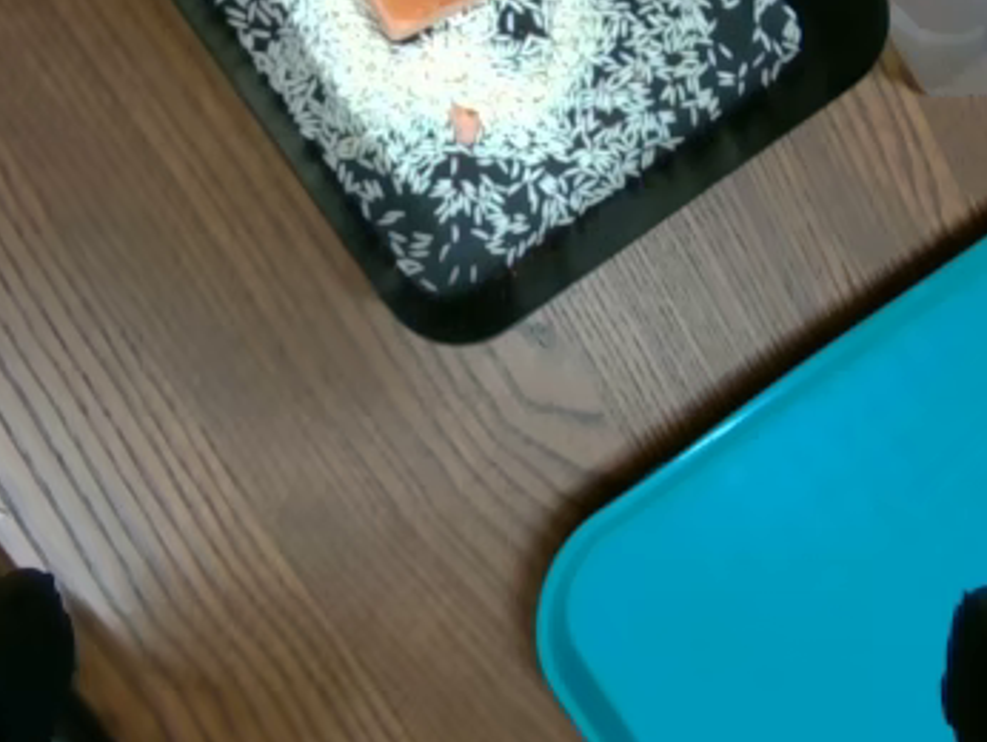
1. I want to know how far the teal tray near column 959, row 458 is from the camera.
35.9 cm
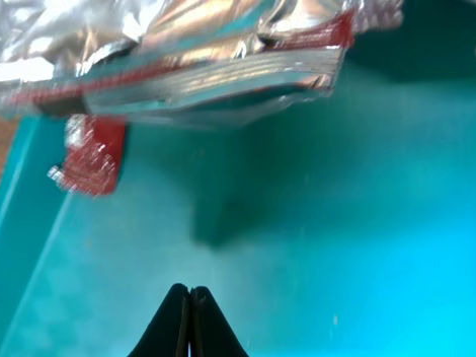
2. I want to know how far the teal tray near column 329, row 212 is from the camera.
9.7 cm
